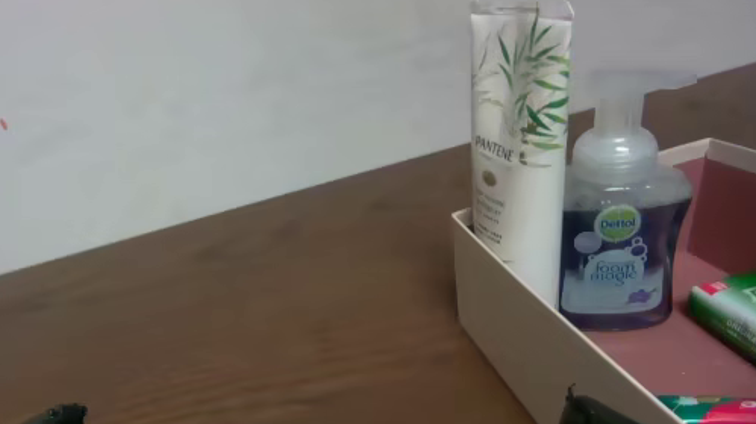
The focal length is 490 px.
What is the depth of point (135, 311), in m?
0.460
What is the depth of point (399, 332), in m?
0.363
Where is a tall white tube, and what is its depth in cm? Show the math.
Position in the image: (520, 121)
Opposite edges: (473, 151), (563, 155)
Apparent size = √((563 - 473)² + (155 - 151)²) = 90 px
Physical size ≈ 4.7 cm
Distance from the camera = focal length × physical size / apparent size = 490 × 4.7 / 90 = 25.6 cm
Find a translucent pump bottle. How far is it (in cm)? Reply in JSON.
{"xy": [623, 221], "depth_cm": 27.6}
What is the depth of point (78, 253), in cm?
59.5
